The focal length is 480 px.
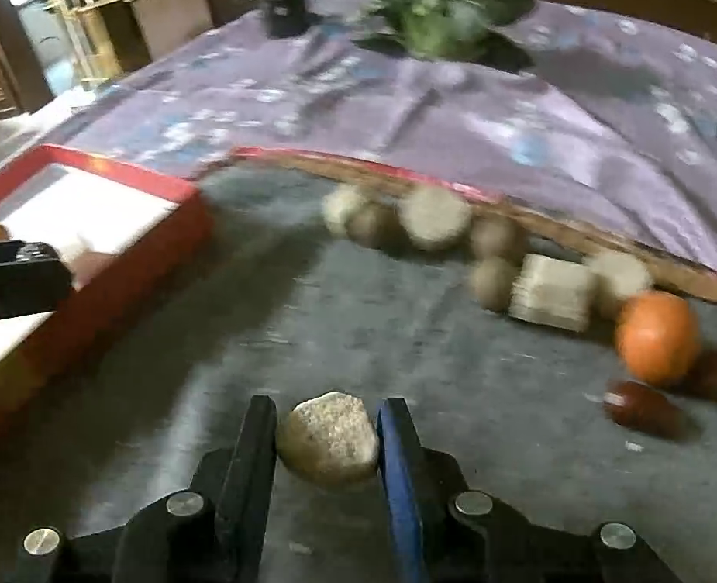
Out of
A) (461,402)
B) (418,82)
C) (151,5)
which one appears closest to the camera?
(461,402)

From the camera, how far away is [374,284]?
218 millimetres

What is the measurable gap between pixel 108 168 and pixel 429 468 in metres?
0.309

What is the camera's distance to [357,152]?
29.7cm

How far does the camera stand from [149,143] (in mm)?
369

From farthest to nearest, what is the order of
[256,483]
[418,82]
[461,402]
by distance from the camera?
[418,82], [461,402], [256,483]

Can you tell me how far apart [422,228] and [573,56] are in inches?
12.68

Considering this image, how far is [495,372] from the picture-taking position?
7.08 inches

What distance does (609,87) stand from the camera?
0.342 meters

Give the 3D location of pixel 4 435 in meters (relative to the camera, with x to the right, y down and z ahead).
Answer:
(-0.166, 0.069, 0.173)

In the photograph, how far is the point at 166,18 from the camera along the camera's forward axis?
4.690ft

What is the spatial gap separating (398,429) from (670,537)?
0.114m

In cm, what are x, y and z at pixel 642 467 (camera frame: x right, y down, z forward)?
(10.4, 6.3, 14.3)

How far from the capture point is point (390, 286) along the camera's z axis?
8.50 inches

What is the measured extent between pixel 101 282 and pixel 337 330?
0.112m

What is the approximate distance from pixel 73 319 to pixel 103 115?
0.360 metres

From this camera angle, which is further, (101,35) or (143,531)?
(101,35)

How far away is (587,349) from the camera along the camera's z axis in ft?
0.589

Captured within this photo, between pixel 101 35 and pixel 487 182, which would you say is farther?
pixel 101 35

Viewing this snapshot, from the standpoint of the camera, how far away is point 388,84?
375mm

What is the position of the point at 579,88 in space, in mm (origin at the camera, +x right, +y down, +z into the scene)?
(187, -167, 343)

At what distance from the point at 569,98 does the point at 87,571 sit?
370 millimetres
